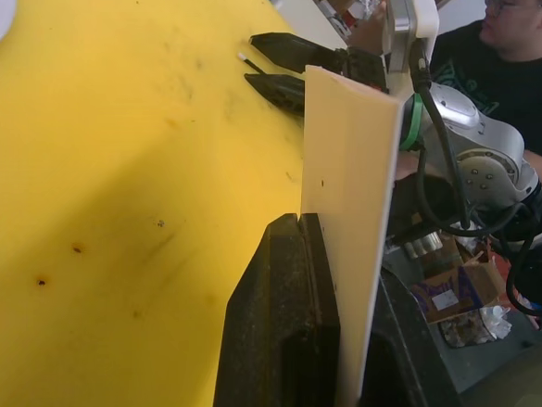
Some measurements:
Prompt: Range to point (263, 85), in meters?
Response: 0.261 meters, roughly.

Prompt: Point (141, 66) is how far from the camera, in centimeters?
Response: 19.1 centimeters.

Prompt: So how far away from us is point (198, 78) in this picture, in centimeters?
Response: Approximately 22.1 centimeters.

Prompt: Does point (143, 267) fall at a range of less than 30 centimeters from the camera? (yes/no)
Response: Yes.

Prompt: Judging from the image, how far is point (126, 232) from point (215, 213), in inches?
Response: Around 1.9 inches.

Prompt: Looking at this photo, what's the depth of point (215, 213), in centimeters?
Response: Maybe 18.0 centimeters.

